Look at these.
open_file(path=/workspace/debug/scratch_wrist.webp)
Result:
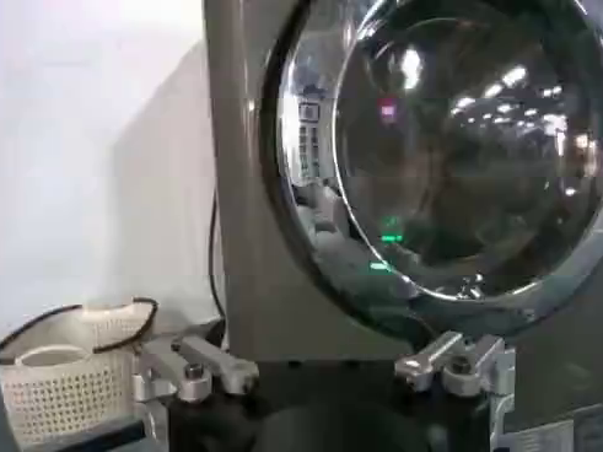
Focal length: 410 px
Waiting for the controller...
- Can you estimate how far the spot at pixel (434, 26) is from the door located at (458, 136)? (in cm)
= 15.1
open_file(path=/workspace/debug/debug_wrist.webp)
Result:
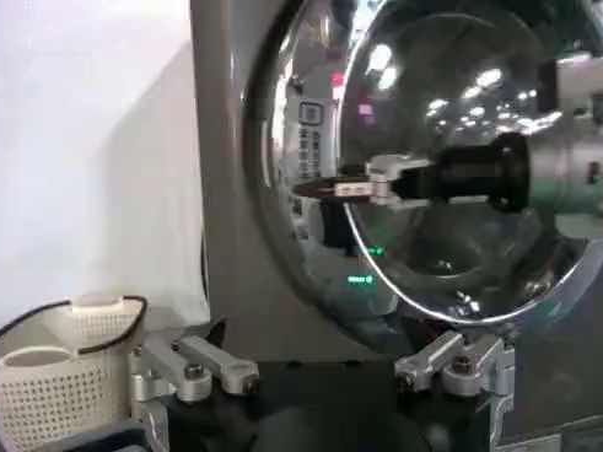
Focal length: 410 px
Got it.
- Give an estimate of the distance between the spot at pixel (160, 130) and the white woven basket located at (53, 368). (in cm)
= 67.6
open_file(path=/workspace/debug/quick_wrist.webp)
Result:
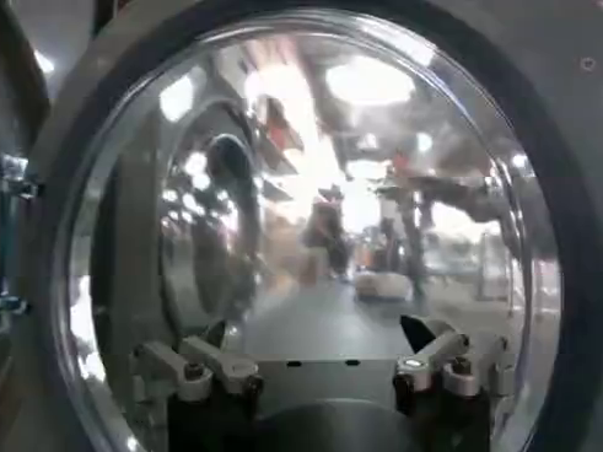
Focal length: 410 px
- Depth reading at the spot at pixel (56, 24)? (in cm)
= 42.7
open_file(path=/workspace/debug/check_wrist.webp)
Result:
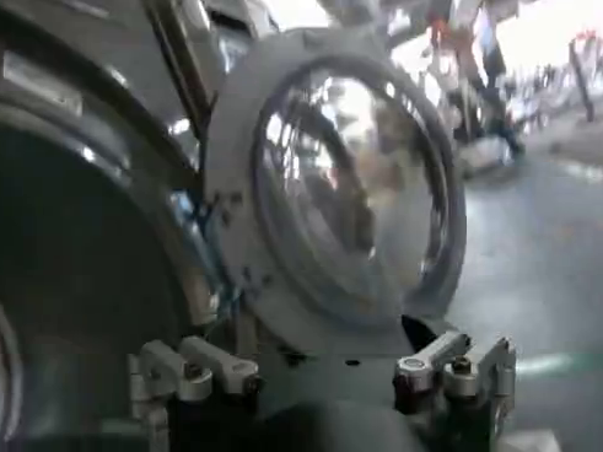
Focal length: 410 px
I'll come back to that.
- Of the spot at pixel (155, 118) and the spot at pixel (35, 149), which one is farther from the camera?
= spot at pixel (155, 118)
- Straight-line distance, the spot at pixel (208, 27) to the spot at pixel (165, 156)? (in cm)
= 29.8
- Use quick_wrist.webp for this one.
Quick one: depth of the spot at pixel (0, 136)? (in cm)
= 38.3
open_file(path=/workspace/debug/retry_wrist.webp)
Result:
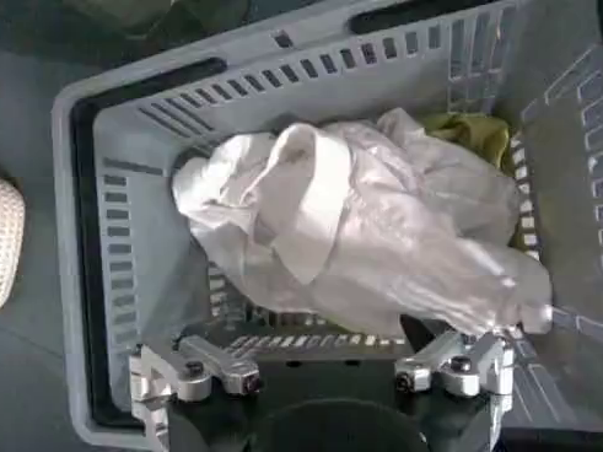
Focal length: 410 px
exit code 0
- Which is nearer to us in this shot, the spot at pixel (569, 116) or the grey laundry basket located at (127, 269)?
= spot at pixel (569, 116)
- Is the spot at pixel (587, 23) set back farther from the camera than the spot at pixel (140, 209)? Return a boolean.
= False
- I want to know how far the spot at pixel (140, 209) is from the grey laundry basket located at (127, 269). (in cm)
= 5.6
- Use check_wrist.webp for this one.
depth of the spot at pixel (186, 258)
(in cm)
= 52.1
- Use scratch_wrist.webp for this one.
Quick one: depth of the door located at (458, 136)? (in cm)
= 57.2
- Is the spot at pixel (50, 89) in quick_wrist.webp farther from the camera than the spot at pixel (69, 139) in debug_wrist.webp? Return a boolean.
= False
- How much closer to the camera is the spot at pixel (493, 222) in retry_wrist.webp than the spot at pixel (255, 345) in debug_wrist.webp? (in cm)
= 18.1
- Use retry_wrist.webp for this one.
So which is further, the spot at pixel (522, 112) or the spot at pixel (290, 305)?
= spot at pixel (290, 305)
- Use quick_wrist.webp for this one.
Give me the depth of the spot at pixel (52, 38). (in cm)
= 42.2
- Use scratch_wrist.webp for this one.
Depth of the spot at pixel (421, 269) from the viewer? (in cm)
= 52.7
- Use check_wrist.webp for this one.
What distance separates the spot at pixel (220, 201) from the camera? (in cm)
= 52.0
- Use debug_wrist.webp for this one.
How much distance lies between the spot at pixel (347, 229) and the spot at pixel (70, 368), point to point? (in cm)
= 61.1
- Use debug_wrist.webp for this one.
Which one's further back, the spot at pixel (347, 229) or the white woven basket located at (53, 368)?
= white woven basket located at (53, 368)
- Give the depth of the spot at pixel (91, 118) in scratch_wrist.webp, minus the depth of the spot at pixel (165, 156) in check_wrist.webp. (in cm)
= 60.9
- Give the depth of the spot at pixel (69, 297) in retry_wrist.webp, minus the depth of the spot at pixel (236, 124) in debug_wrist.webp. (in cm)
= -18.9
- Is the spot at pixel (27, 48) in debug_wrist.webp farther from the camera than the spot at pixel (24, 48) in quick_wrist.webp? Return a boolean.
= True
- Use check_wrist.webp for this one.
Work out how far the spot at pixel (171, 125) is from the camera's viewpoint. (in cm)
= 53.0
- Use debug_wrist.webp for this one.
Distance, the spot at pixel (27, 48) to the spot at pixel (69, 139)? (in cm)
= 24.5
